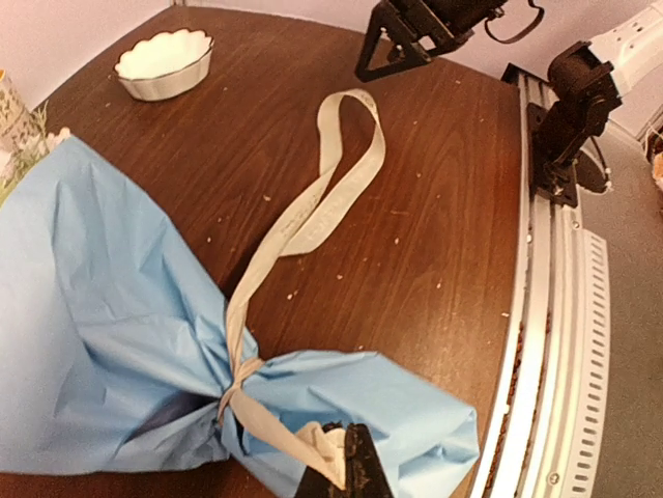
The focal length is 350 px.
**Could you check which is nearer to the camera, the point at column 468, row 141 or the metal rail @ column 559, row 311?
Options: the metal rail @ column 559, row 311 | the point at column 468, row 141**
the metal rail @ column 559, row 311

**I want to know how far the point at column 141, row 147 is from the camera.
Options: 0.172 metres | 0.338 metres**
0.338 metres

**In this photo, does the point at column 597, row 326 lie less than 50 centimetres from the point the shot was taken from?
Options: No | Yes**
Yes

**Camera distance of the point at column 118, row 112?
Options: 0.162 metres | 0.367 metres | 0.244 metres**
0.367 metres

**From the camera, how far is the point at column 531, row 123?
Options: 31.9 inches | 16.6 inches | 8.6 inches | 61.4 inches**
16.6 inches

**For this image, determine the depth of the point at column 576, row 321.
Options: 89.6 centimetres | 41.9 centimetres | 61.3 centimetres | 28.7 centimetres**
28.7 centimetres

